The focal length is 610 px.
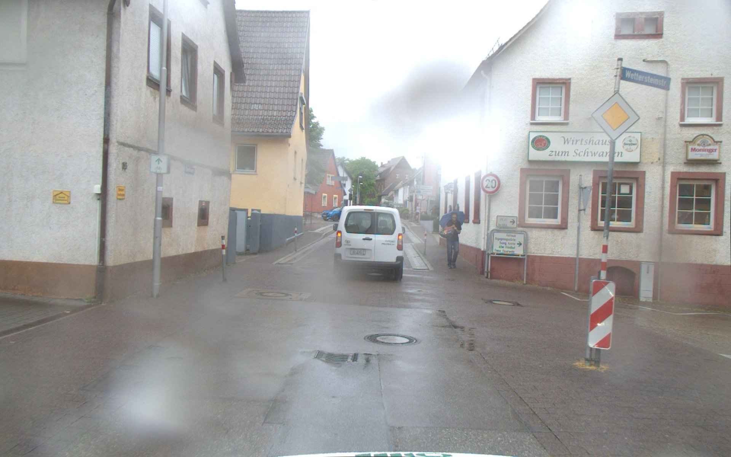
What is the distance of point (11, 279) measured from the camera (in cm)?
1009

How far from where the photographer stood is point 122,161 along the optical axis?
33.1 feet

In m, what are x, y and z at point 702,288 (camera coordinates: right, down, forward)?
(9.00, 1.64, 16.73)

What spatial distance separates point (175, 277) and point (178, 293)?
1410 mm

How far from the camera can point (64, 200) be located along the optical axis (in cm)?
1004

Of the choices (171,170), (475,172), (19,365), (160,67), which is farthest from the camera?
(475,172)

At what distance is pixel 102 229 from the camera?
9.99 meters

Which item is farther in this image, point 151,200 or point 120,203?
point 151,200

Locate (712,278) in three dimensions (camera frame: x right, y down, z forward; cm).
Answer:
(924, 139, 1666)

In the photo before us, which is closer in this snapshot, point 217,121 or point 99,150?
point 99,150

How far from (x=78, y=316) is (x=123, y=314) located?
24.4 inches

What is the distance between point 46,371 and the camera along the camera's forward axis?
585 centimetres

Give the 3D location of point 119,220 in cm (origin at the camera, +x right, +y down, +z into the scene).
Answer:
(-414, -7, 1010)

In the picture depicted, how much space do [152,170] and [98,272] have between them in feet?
6.52

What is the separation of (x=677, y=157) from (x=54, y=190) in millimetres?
15225

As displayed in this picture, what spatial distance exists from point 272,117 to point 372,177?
12613 millimetres

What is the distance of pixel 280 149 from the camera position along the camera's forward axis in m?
25.9

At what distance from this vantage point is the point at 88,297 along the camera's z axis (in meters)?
10.00

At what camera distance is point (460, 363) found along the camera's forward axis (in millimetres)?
7421

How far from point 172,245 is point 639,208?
40.8ft

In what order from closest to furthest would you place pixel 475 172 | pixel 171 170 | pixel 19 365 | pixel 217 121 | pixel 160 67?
1. pixel 19 365
2. pixel 171 170
3. pixel 160 67
4. pixel 217 121
5. pixel 475 172

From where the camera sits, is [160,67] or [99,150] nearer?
[99,150]

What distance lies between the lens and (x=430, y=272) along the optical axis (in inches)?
711
